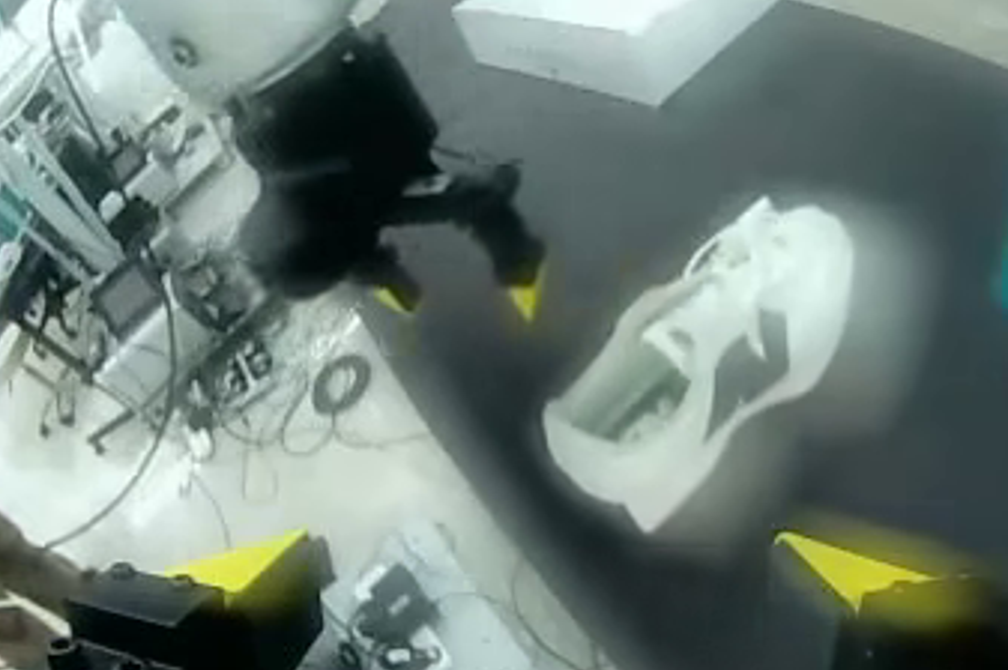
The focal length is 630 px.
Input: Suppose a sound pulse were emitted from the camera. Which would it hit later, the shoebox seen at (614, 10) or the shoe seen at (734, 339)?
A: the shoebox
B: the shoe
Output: A
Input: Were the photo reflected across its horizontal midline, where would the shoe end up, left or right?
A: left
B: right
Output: B
